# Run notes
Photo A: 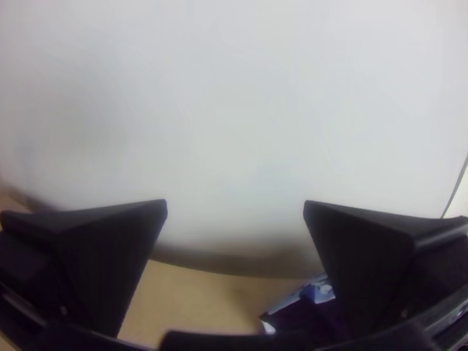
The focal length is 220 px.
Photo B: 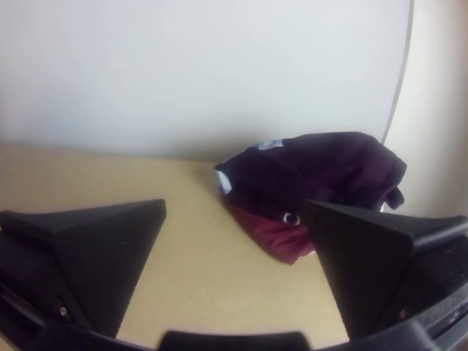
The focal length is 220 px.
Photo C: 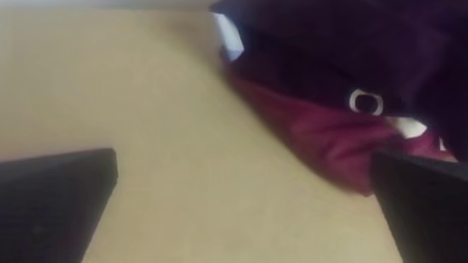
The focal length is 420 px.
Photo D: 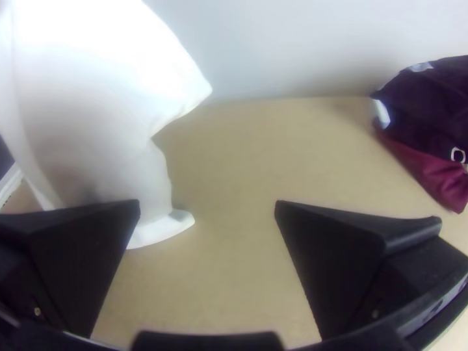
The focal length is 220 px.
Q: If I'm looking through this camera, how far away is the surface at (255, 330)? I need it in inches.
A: 7.0
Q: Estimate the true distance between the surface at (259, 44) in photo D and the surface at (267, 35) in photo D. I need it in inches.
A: 1.3
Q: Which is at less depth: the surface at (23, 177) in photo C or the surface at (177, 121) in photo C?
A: surface at (23, 177) in photo C
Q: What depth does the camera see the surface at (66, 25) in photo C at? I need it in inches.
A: 18.3
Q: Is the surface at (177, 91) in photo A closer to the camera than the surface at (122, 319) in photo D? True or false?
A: False.
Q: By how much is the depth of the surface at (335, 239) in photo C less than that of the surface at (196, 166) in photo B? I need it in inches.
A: 10.0
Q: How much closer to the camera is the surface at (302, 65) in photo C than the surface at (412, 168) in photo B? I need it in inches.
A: 16.6
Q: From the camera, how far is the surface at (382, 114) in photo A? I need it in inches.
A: 14.0
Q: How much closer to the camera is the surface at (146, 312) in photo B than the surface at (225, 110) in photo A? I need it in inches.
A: 6.1
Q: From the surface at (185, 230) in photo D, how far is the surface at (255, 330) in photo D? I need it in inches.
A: 6.1
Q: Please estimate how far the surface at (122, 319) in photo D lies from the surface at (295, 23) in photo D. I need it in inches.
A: 24.3
